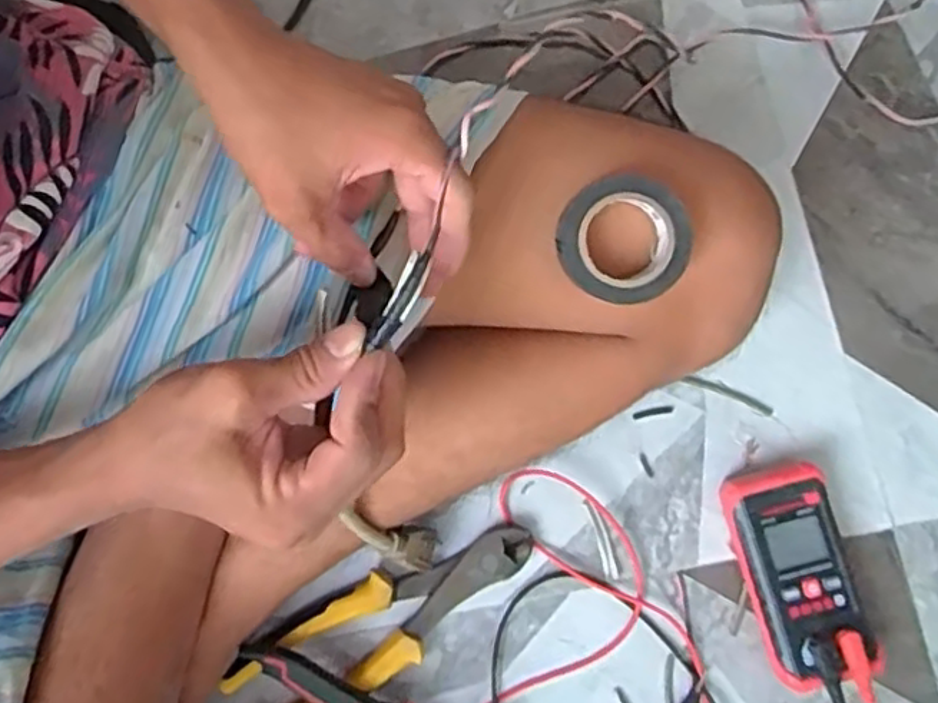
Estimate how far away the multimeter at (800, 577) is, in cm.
47.8
